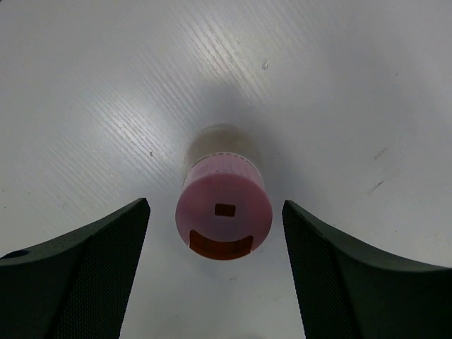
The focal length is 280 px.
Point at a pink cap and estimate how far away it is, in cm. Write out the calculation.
Position in the image: (224, 212)
Opposite edges: (224, 153), (224, 259)
Size in the image = 259 - 153 = 106 px
True size ≈ 5.2 cm
Distance from the camera = focal length · true size / size in the image = 280 · 5.2 / 106 = 13.7 cm
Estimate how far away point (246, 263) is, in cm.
25.7
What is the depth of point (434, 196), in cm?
24.2
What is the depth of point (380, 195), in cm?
24.1
